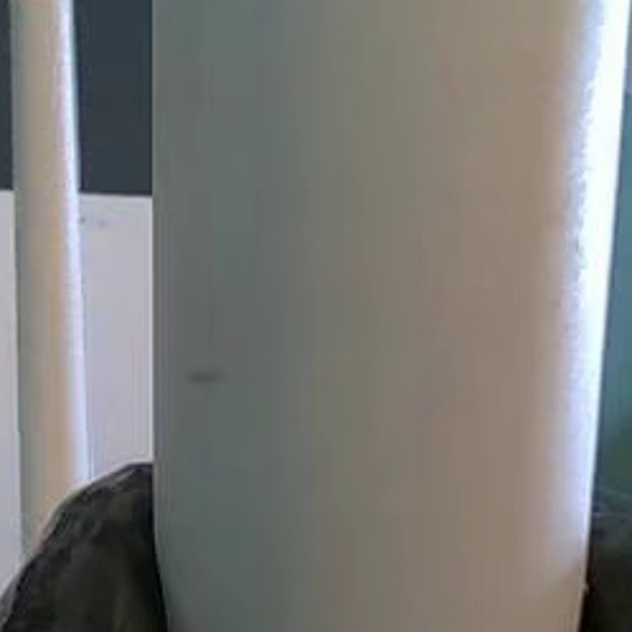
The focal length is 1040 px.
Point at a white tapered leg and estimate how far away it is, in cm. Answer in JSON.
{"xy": [392, 39], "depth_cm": 6.1}
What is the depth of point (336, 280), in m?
0.06
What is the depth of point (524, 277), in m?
0.07
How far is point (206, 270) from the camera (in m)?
0.07
